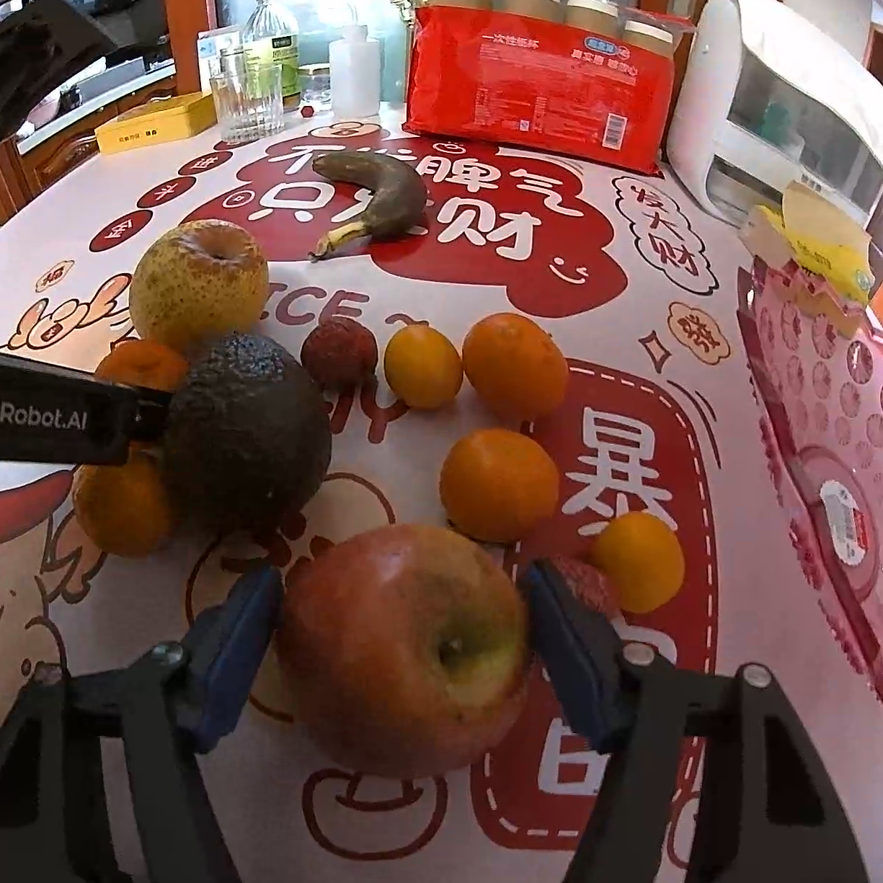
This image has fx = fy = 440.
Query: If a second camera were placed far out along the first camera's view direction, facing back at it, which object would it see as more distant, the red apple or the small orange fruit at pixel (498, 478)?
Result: The red apple
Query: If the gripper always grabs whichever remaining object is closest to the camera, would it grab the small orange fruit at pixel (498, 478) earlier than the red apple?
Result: No
